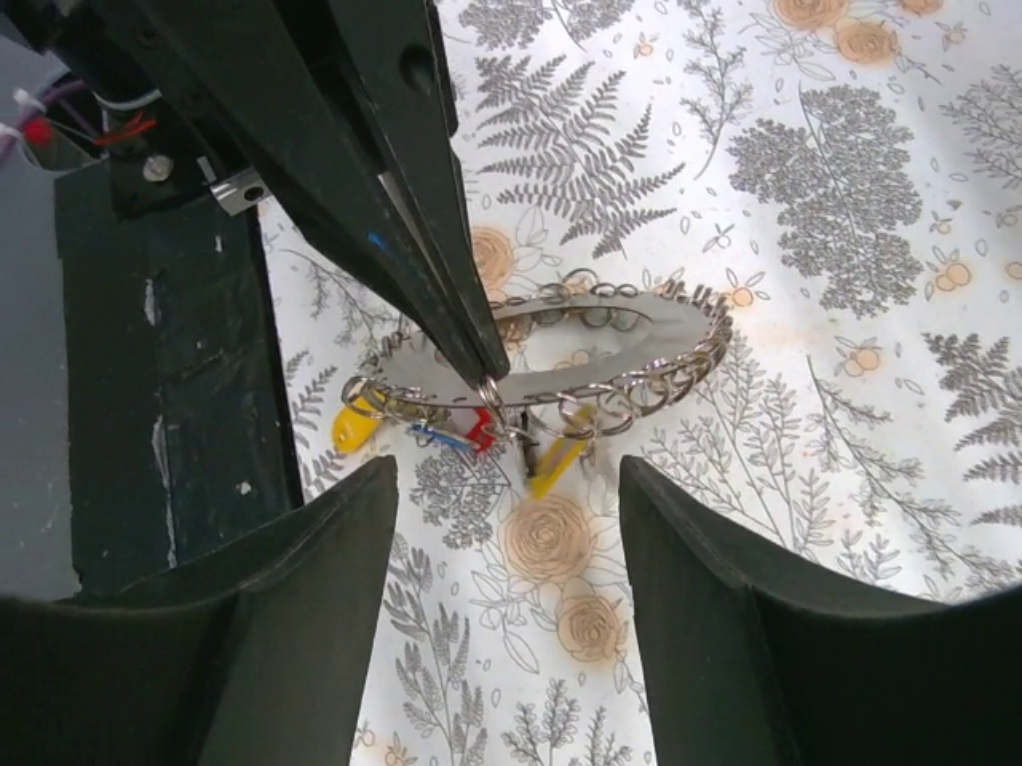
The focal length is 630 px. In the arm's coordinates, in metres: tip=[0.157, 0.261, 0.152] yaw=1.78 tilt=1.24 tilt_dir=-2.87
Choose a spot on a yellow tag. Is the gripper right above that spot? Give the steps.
Yellow tag: at (566, 450)
Spot straight below the gripper: (561, 543)
Gap right in the image ≈ 0.004 m
Gap up in the image ≈ 0.041 m
Image right, in the arm's axes = (cos(yaw), sin(yaw)) = (cos(1.78), sin(1.78)) = (-0.208, 0.978)
Image up, in the arm's axes = (-sin(yaw), cos(yaw)) = (-0.978, -0.208)
Move = gap right · image right + gap up · image up = 0.004 · (-0.208, 0.978) + 0.041 · (-0.978, -0.208) = (-0.041, -0.005) m
New position = tip + move = (0.157, 0.261) + (-0.041, -0.005) = (0.116, 0.256) m
Distance to move = √((-0.041)² + (-0.005)²) = 0.041 m
Lined up (within 0.02 m)? 0.041 ≥ 0.02, so no
